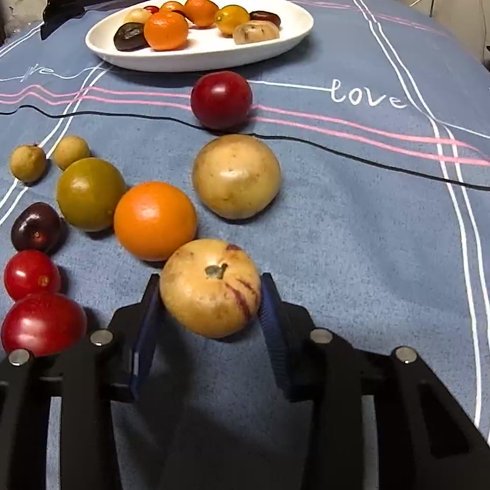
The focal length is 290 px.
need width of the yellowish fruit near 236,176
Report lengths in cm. About 4.3 cm across.
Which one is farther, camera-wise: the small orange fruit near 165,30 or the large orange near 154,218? It's the small orange fruit.
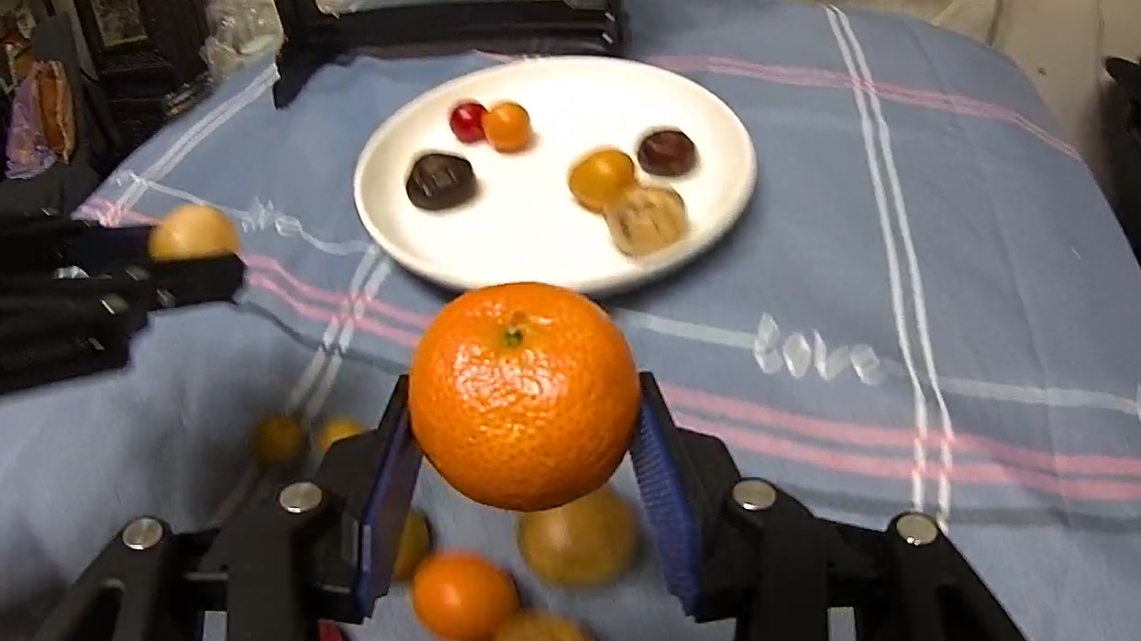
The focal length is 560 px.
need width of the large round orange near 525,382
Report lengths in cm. About 4.3 cm across.
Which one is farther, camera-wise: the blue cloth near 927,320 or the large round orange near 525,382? It's the blue cloth.
